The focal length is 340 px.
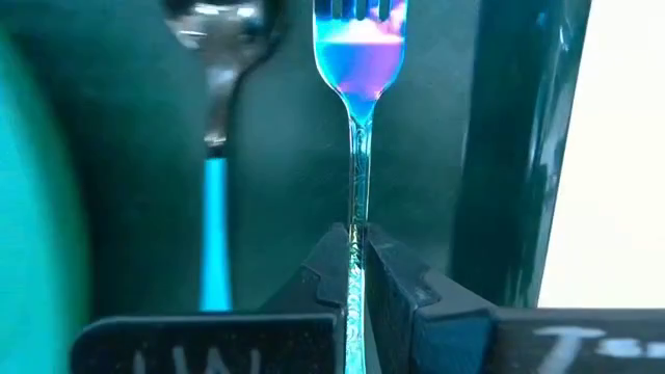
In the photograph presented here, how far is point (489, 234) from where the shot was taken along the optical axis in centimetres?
12.1

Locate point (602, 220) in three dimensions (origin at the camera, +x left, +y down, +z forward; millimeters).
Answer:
(-100, 12, 123)

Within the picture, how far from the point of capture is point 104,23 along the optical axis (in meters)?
0.112

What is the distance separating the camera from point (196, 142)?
0.392 ft

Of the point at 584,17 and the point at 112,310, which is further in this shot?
the point at 112,310

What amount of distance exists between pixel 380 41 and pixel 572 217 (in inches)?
3.74

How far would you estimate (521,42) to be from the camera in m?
0.107

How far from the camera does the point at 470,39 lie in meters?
0.110

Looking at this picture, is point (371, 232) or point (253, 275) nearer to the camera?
point (371, 232)

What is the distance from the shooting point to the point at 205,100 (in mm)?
116

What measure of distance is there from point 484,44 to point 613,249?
9.1cm

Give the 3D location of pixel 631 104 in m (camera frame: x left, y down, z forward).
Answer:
(-0.102, -0.028, 0.113)

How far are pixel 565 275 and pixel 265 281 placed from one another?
0.115 meters

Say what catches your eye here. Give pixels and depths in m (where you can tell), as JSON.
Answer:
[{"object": "fork", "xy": [356, 125]}, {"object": "spoon", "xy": [215, 135], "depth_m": 0.118}]

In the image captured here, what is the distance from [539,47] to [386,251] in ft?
0.277

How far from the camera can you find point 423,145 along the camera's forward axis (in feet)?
0.386

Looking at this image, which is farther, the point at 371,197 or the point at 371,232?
the point at 371,197

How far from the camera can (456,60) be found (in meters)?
0.112
